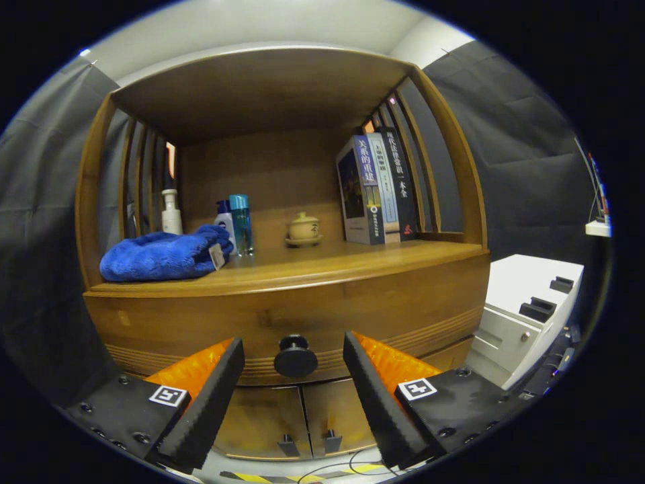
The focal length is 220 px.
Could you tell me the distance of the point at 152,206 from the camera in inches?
13.91

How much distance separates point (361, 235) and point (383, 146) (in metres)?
0.216

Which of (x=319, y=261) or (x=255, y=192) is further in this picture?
(x=255, y=192)

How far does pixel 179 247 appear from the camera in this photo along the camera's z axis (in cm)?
21.8

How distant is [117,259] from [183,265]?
0.379ft

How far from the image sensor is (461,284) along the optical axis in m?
0.244

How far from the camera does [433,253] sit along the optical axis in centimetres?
25.7

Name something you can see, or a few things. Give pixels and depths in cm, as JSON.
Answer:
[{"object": "closed brown wooden drawer", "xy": [285, 315], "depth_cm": 20.6}]

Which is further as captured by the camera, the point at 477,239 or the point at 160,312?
the point at 477,239

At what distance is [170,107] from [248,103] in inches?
6.71

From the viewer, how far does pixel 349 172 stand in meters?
0.452

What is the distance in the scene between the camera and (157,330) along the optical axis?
0.183 meters

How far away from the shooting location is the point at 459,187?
27.4cm

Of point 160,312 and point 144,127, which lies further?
point 144,127

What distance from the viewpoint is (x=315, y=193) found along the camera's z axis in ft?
1.866

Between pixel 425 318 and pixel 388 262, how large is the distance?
9.8 centimetres

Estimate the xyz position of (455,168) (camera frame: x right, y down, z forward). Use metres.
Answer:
(0.204, -0.127, 0.270)

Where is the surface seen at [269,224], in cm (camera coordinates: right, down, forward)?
(-13.5, -5.1, 55.4)
